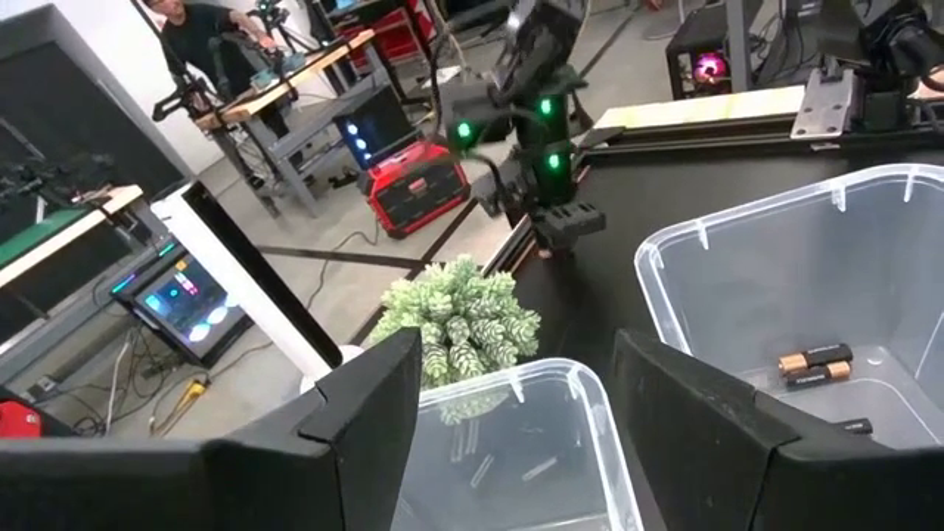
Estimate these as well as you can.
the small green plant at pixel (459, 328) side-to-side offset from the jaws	26mm to the left.
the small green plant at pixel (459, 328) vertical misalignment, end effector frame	128mm down.
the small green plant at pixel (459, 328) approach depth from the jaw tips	265mm.
